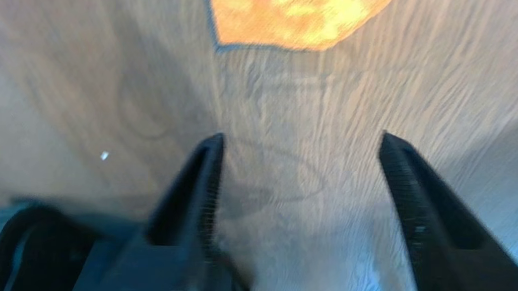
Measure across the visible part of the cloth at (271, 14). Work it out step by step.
Physical size ≈ 13.2 cm
Edge pixels: (212, 14), (377, 14)
Apparent size = 377 - 212 = 165 px
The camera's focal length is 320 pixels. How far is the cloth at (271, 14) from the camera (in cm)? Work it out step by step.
Distance from the camera = focal length · physical size / apparent size = 320 · 13.2 / 165 = 25.6 cm
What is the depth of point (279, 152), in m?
0.391
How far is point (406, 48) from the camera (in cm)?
29.2
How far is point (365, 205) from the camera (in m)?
0.511
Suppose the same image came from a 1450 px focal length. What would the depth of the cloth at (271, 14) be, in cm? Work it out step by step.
Distance from the camera = focal length · physical size / apparent size = 1450 · 13.2 / 165 = 116.0 cm
